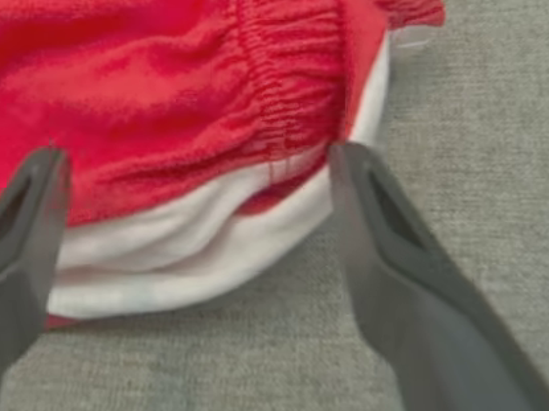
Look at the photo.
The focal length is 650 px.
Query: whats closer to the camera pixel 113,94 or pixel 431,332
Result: Pixel 431,332
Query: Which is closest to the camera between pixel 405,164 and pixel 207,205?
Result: Pixel 207,205
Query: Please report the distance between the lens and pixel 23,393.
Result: ~0.14 meters
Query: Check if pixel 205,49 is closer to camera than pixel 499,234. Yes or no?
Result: Yes
